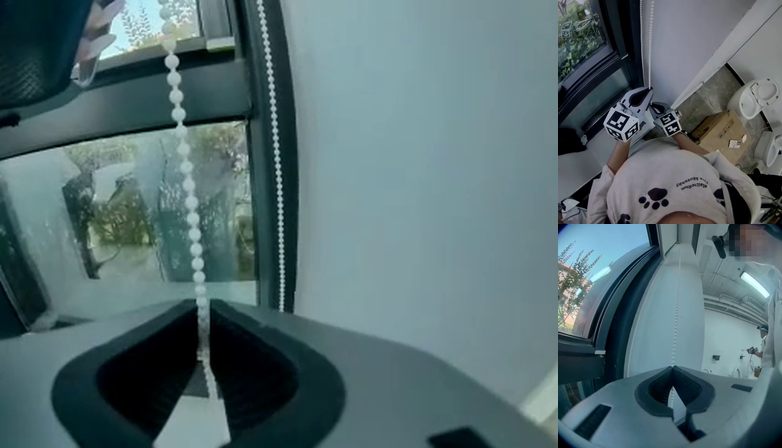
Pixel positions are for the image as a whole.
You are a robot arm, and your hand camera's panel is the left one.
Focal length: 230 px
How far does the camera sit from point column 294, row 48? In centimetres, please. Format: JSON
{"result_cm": 19.2}

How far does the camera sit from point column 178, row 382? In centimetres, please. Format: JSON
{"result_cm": 8.7}

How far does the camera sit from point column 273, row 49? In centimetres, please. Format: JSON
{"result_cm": 18.5}

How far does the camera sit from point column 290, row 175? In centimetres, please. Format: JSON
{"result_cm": 23.9}

